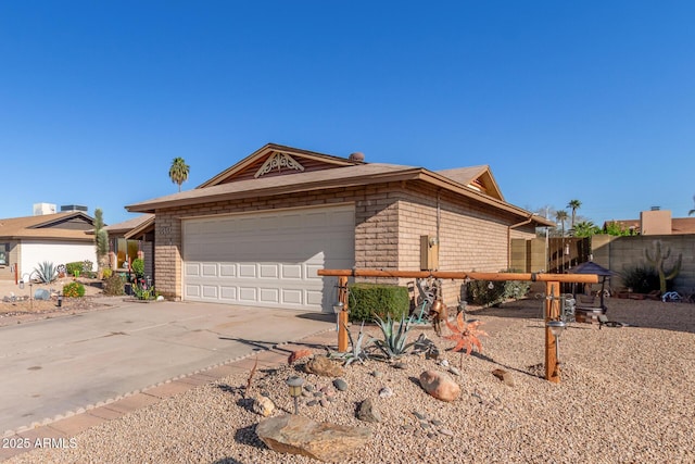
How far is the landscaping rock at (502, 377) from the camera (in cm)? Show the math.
Edges: (491, 371), (514, 385)
True span ~ 26.1 cm
Span in the image = sqrt((514 - 491)**2 + (385 - 371)**2) = 27 px
Focal length ~ 390 px
Depth = focal length * true span / span in the image = 390 * 26.1 / 27 = 377.0 cm
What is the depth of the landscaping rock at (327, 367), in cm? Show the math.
Edges: (304, 364), (345, 371)
True span ~ 40.1 cm
Span in the image = sqrt((345 - 304)**2 + (371 - 364)**2) = 42 px
Depth = focal length * true span / span in the image = 390 * 40.1 / 42 = 372.4 cm
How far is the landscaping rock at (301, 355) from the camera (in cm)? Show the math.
Edges: (287, 361), (311, 350)
True span ~ 29.7 cm
Span in the image = sqrt((311 - 287)**2 + (361 - 350)**2) = 26 px
Depth = focal length * true span / span in the image = 390 * 29.7 / 26 = 445.5 cm
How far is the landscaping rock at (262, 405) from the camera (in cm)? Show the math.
Edges: (251, 405), (275, 405)
True span ~ 19.4 cm
Span in the image = 275 - 251 = 24 px
Depth = focal length * true span / span in the image = 390 * 19.4 / 24 = 315.2 cm
